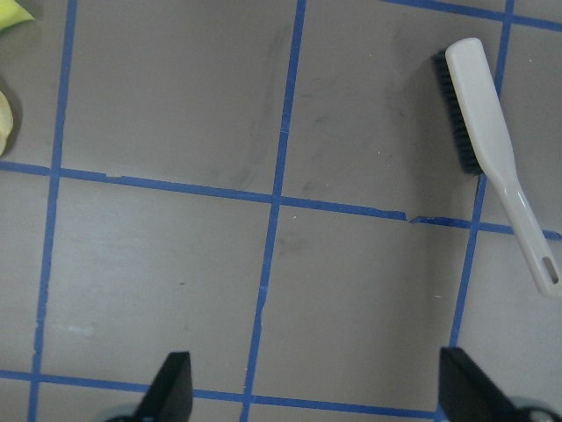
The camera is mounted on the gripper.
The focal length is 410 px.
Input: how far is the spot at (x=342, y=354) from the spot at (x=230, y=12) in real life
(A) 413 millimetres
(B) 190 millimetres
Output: (A) 413 millimetres
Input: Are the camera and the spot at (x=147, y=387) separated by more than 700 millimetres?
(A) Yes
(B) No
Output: (B) No
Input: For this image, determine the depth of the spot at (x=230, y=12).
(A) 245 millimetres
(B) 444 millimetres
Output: (B) 444 millimetres
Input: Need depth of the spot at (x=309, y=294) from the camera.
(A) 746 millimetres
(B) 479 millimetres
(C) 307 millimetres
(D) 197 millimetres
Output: (B) 479 millimetres
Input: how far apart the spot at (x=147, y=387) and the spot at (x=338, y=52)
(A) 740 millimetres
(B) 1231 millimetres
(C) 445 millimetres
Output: (C) 445 millimetres
